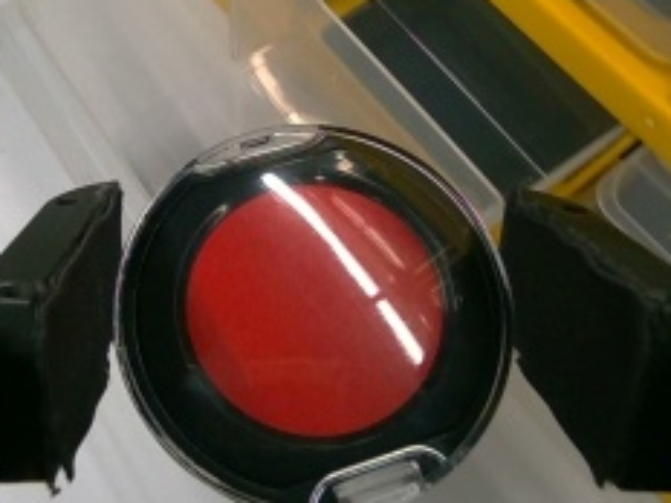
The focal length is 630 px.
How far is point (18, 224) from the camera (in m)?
0.246
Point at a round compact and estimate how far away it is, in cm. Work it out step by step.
Location: (313, 304)
Edge pixels: (117, 322), (507, 322)
Size in pixels = 507 - 117 = 390 px
Real size ≈ 5.4 cm
Depth = focal length * real size / size in pixels = 630 * 5.4 / 390 = 8.7 cm
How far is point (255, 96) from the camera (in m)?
0.272
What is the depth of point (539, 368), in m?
0.086
